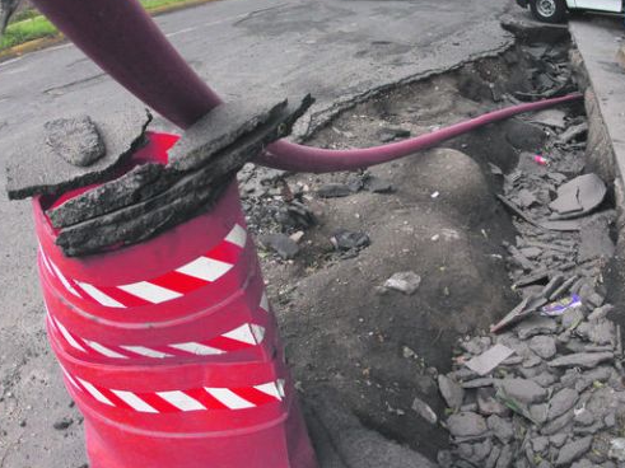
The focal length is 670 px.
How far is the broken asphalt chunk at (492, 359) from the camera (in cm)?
366.6
